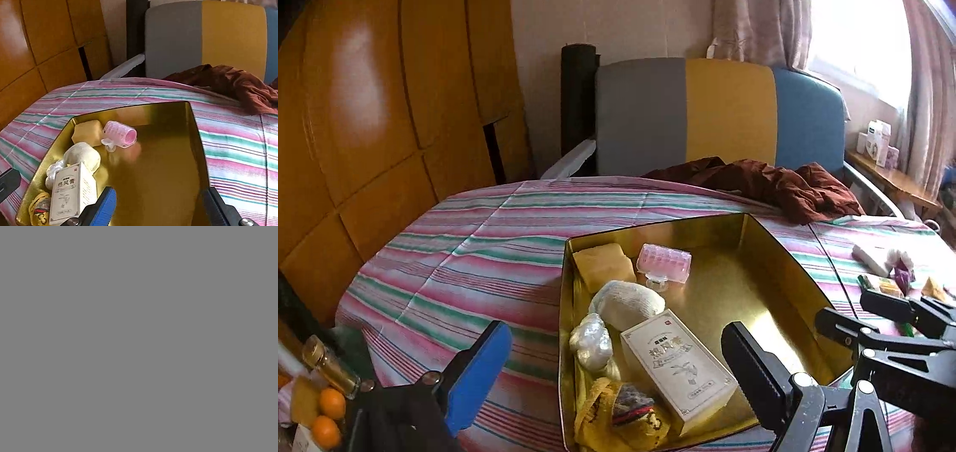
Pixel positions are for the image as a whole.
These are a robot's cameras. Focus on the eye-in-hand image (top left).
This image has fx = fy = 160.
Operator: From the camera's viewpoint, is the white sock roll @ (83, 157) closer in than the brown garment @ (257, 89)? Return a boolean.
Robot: True
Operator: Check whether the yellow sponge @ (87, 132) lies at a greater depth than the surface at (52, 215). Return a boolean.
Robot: True
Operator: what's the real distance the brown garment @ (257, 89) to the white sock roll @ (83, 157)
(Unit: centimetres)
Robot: About 40.0 centimetres
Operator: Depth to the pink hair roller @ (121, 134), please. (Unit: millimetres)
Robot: About 301 millimetres
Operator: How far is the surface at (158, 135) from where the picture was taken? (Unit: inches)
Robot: About 12.6 inches
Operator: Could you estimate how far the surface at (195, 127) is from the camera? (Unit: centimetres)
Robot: About 23.9 centimetres
